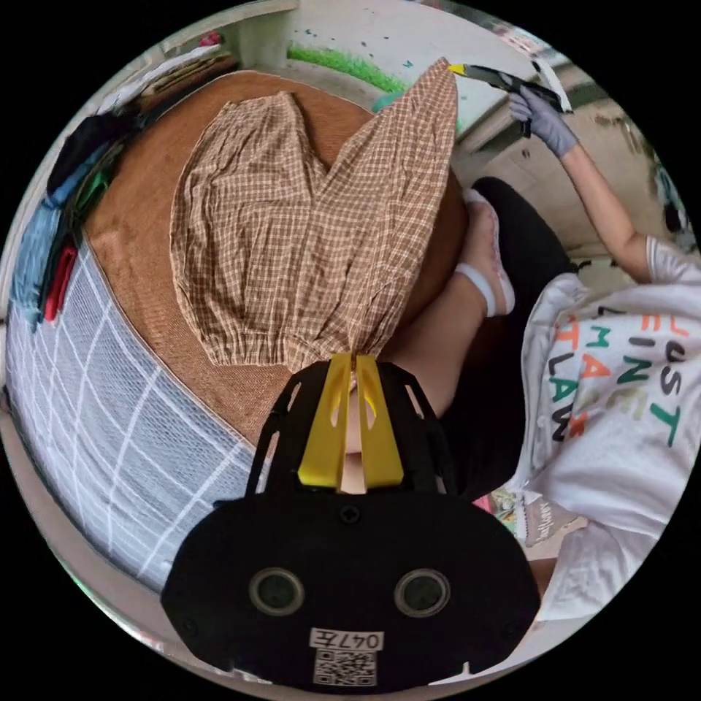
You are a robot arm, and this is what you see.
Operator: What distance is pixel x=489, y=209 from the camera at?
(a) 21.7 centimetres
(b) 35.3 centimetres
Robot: (b)
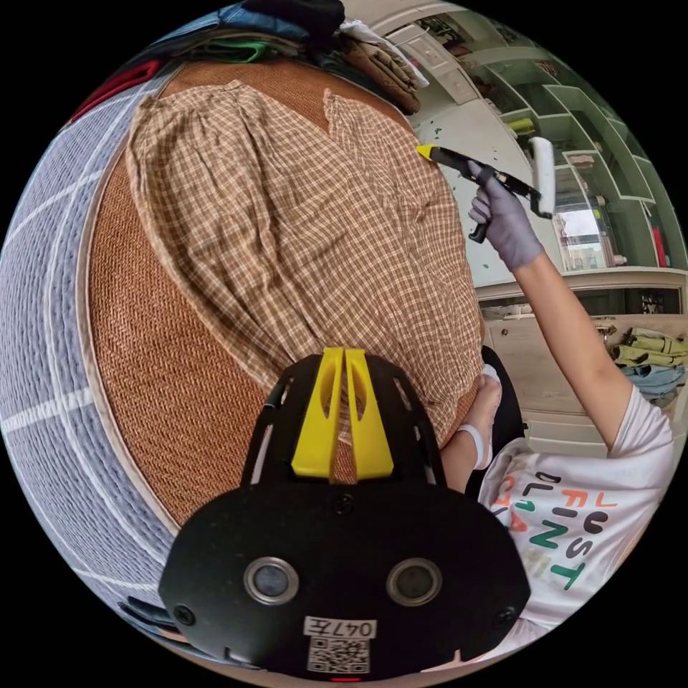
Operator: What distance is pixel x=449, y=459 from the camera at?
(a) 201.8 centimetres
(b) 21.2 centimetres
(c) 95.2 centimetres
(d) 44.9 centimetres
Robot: (d)
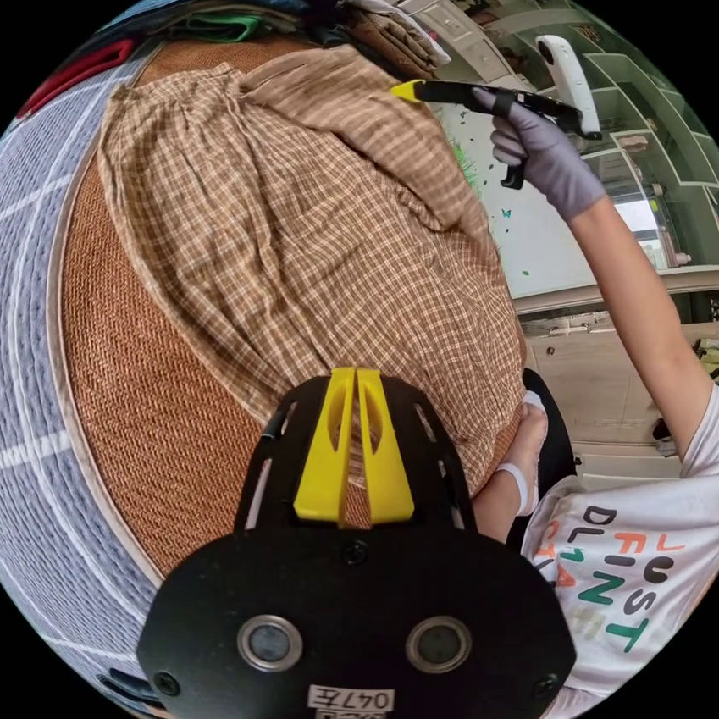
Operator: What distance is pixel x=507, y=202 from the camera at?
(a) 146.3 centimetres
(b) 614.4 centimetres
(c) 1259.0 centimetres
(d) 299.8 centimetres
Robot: (a)
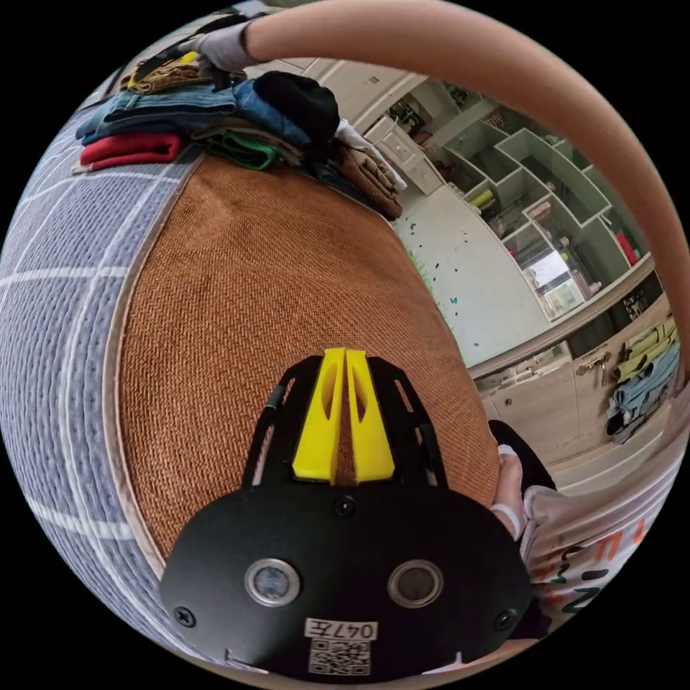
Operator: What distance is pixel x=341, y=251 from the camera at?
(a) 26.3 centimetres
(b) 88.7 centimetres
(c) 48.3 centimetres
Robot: (c)
